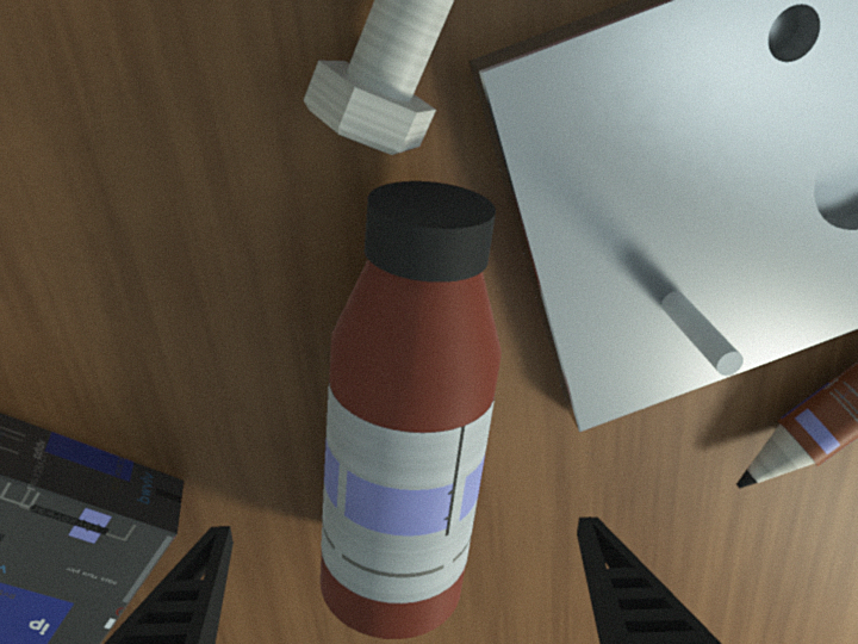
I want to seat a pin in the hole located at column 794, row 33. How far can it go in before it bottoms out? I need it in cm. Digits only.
0.9
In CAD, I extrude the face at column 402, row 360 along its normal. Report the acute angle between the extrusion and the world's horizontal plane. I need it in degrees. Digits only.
62
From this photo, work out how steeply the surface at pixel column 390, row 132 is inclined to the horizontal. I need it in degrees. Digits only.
0
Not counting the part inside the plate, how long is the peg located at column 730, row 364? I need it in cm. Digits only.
3.2
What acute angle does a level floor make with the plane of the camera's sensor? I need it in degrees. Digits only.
32
